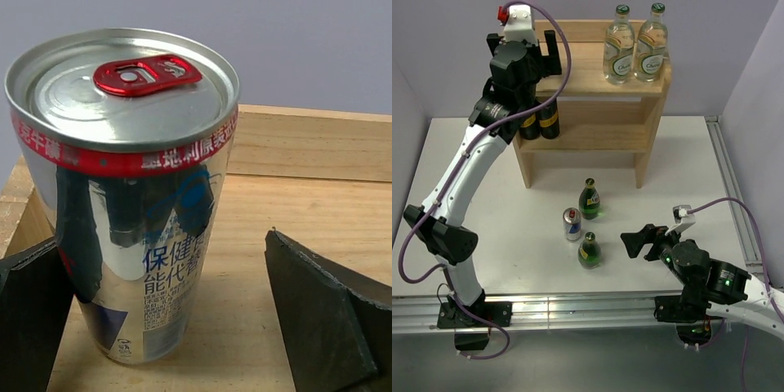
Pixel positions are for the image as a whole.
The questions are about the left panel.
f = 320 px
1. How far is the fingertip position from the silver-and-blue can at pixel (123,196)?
0.085 m
